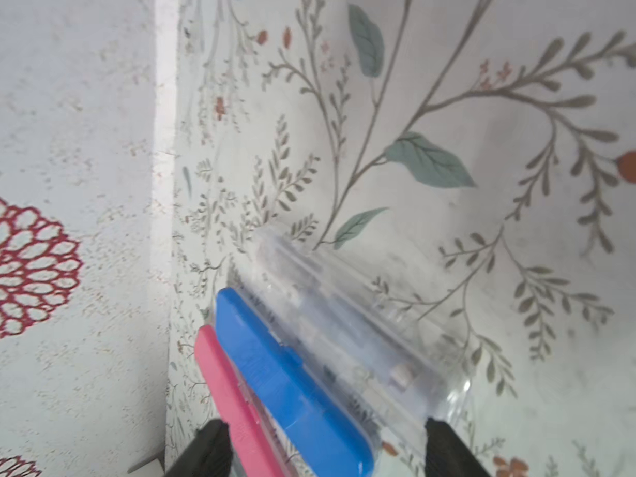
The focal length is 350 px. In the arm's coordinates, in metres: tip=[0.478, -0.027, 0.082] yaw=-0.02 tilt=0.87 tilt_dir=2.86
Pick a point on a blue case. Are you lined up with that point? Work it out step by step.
Blue case: at (291, 393)
Going straight down, the gripper lands at: (458, 353)
Gap right in the image ≈ -0.090 m
Gap up in the image ≈ -0.059 m
Image right, in the arm's axes = (cos(yaw), sin(yaw)) = (cos(-0.02), sin(-0.02)) = (1.000, -0.020)
Image up, in the arm's axes = (-sin(yaw), cos(yaw)) = (0.020, 1.000)
Move = gap right * image right + gap up * image up = -0.090 * (1.000, -0.020) + (-0.059) * (0.020, 1.000) = (-0.091, -0.057) m
New position = tip + move = (0.478, -0.027) + (-0.091, -0.057) = (0.387, -0.084) m
Distance to move = sqrt((-0.091)^2 + (-0.057)^2) = 0.107 m
Lined up (within 0.02 m)? 0.107 >= 0.02, so no
